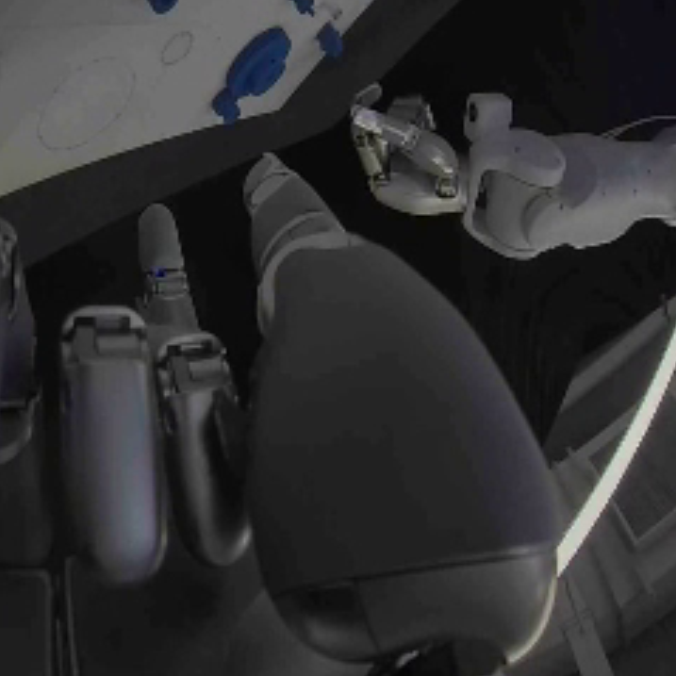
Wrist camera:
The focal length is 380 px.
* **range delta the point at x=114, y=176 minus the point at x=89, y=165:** 1.7 in
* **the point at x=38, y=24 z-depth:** 3.4 in
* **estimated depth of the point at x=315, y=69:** 16.6 in
